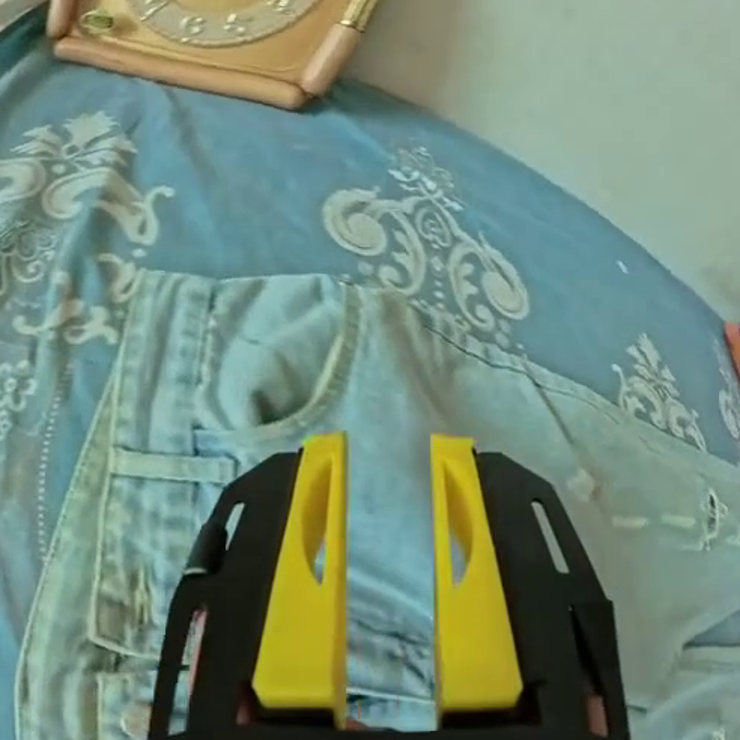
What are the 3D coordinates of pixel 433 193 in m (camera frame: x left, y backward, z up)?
(-0.069, -0.458, 0.200)

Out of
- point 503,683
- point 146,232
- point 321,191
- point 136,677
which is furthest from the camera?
point 321,191

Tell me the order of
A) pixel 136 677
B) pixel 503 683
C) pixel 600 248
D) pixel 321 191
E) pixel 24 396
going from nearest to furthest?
pixel 503 683 < pixel 136 677 < pixel 24 396 < pixel 321 191 < pixel 600 248

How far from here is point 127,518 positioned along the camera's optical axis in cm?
19.2

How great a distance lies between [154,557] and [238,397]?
0.324 ft

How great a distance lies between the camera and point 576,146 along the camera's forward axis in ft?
1.915

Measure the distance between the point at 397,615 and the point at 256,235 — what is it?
0.295m

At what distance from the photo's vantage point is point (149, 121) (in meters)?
0.349

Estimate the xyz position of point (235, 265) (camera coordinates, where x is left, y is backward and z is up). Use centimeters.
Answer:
(10.0, -30.8, 8.0)

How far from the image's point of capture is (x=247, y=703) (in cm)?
5.2

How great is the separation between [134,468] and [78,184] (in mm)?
248

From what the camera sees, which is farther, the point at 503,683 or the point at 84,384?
the point at 84,384

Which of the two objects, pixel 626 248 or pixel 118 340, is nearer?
pixel 118 340

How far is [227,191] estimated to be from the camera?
34.2 cm

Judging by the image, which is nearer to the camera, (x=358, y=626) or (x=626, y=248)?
(x=358, y=626)

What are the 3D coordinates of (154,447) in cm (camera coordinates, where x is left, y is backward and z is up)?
(12.2, -21.8, -3.9)

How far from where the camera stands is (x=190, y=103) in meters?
0.383

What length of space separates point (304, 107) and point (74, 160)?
25.7 cm

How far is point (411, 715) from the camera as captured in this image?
0.187 m

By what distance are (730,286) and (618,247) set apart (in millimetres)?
407

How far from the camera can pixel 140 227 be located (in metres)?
0.291

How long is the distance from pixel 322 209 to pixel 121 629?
1.154ft

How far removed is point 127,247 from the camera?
10.98 inches
